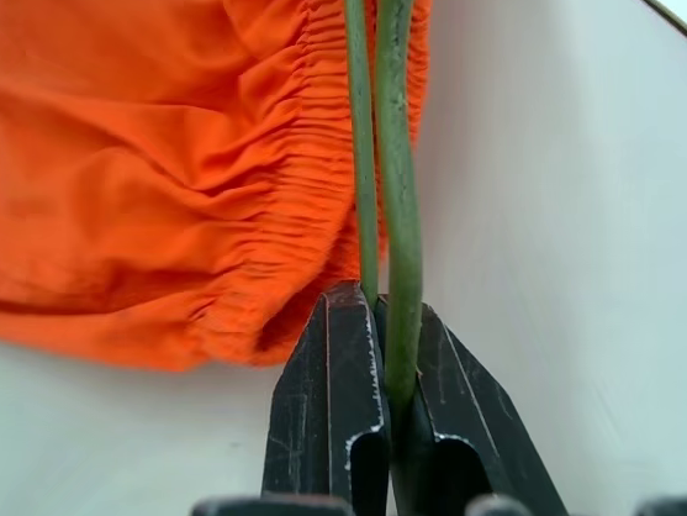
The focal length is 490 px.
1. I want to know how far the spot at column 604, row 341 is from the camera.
Somewhere near 14.4 cm.
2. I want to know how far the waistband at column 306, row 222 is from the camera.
Somewhere near 11.4 cm.
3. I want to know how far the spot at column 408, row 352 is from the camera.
Somewhere near 6.4 cm.
